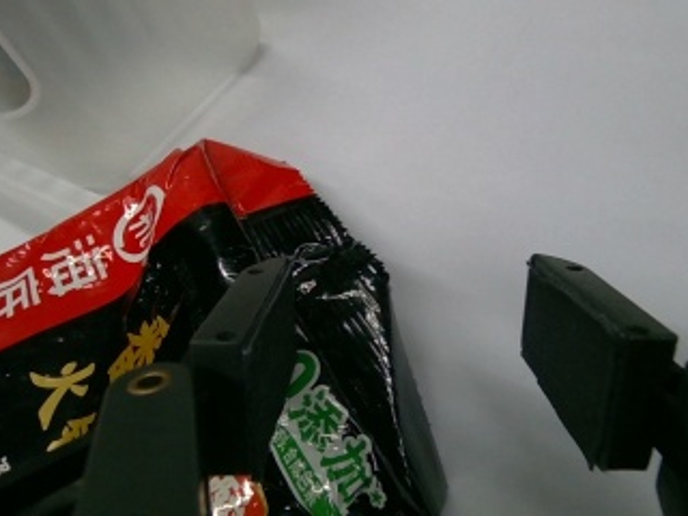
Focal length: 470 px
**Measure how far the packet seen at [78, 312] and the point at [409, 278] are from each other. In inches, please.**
4.0 in.

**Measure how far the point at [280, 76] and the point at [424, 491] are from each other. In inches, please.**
8.4 in.

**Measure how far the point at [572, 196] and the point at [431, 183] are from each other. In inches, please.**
2.0 in.

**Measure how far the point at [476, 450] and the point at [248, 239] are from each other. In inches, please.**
3.3 in.

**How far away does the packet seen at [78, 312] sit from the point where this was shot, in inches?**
5.6 in.

